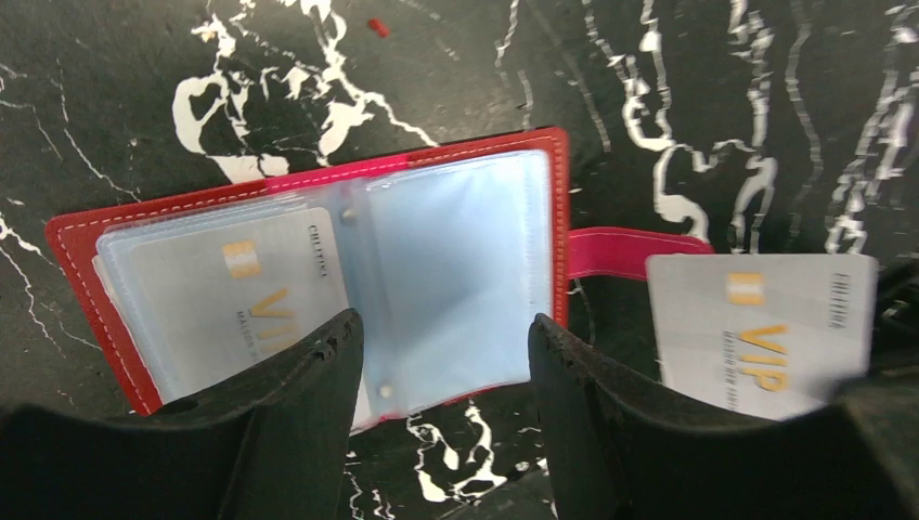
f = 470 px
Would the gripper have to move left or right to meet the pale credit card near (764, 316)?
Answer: right
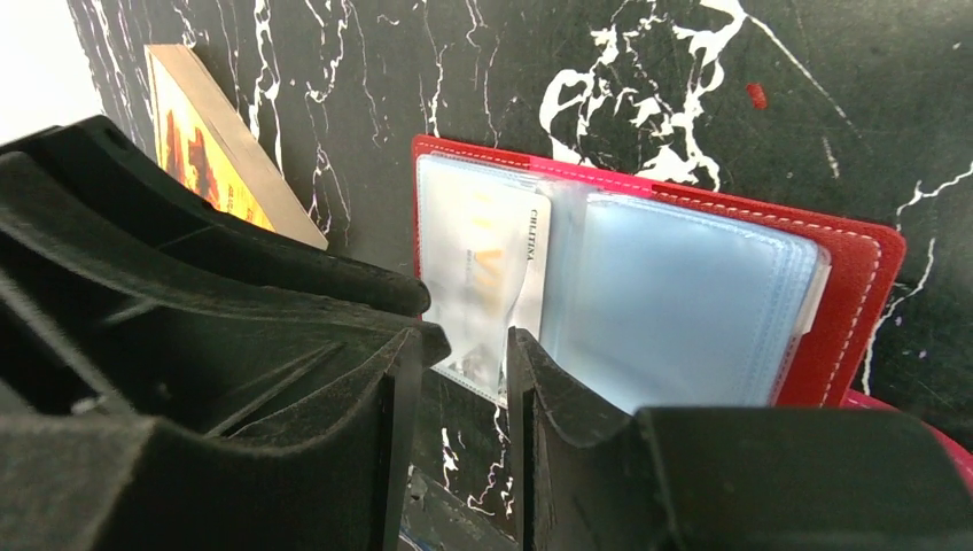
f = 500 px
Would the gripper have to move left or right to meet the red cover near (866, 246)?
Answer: right
